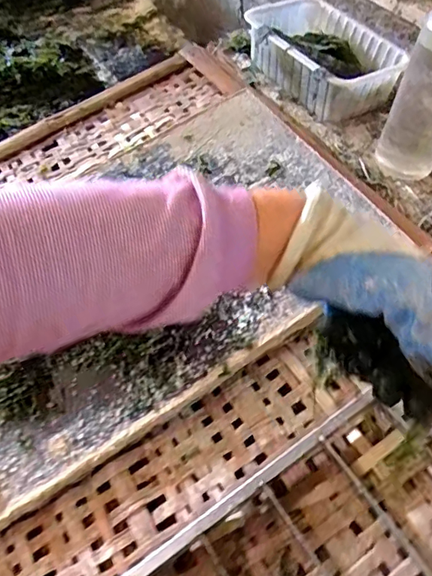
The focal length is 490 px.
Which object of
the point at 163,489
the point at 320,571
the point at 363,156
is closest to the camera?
the point at 320,571

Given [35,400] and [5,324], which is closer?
[5,324]

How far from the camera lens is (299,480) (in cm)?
44.4

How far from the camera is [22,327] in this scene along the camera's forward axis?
25.6cm

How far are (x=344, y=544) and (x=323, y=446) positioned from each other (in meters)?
0.076

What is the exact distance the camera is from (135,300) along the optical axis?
0.278 m

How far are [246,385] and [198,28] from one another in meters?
1.115

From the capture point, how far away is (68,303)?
0.261m

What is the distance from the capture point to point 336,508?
42.7cm

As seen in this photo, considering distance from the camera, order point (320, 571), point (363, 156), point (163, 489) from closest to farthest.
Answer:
point (320, 571)
point (163, 489)
point (363, 156)

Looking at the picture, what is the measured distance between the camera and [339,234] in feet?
0.934

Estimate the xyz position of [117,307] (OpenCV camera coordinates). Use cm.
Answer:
(-5.5, 1.0, 27.5)

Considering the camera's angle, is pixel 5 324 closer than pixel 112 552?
Yes

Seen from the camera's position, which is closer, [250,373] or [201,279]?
[201,279]

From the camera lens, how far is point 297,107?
794mm

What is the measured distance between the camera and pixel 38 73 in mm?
975

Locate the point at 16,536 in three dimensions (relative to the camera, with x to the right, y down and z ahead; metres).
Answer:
(-0.177, 0.220, 0.460)

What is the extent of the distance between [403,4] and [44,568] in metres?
0.854

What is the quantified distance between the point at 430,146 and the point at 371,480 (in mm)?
442

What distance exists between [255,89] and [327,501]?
2.166ft

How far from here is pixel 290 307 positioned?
50.5 cm

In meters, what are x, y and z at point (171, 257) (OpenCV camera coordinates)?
(-0.024, -0.017, 0.268)

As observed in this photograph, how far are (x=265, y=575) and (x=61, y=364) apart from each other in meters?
0.271
